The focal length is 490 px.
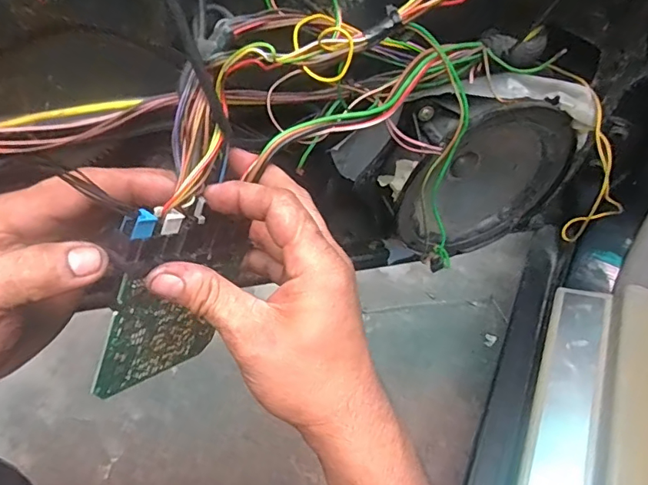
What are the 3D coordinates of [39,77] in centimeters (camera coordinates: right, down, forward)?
(-16.6, -9.6, 28.9)

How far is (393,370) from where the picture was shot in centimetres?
83.3

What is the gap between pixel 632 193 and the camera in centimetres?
51.1

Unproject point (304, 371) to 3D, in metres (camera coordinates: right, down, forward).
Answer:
(-0.009, 0.061, 0.234)

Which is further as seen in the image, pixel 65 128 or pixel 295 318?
pixel 65 128

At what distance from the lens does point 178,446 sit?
70.9 centimetres

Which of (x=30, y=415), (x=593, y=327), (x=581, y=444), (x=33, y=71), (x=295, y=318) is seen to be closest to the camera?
(x=295, y=318)

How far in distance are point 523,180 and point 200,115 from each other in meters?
0.31

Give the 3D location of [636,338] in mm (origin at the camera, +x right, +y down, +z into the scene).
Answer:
(285, 88, 451)

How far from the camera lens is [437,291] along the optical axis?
0.92 metres

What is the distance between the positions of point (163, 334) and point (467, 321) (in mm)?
702

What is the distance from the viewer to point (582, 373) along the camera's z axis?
0.45 metres

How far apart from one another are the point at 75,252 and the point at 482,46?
0.28 m

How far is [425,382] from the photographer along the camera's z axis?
0.82 m

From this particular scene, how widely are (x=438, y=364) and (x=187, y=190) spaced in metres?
0.69

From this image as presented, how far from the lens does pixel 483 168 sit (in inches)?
17.34

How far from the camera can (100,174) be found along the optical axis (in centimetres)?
25.0

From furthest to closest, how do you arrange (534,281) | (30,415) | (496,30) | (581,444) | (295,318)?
(30,415) → (534,281) → (581,444) → (496,30) → (295,318)

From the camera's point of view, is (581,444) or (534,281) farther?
(534,281)

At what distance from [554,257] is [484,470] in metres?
0.29

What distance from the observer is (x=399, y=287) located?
2.999ft

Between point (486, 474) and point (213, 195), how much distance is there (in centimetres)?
37.2

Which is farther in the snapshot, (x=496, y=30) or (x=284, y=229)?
(x=496, y=30)
